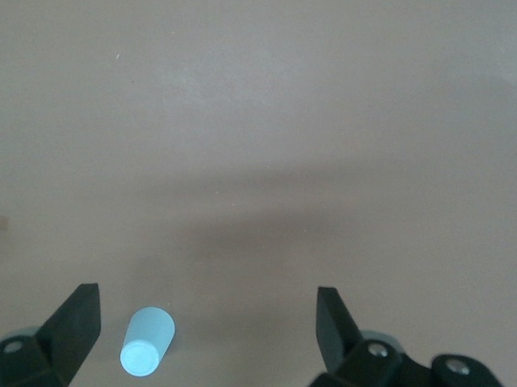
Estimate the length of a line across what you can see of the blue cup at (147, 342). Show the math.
Physical span ≈ 6.4 cm
Endpoints: (127, 332), (165, 351)
Apparent span = √((165 − 127)² + (351 − 332)²) = 42 px
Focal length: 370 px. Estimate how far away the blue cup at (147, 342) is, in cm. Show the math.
Distance = focal length × physical span / apparent span = 370 × 6.4 / 42 = 56.4 cm
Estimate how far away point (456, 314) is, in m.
0.609
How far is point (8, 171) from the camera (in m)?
0.579
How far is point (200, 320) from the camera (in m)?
0.608
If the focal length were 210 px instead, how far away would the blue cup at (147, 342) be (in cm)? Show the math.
Distance = focal length × physical span / apparent span = 210 × 6.4 / 42 = 32.0 cm
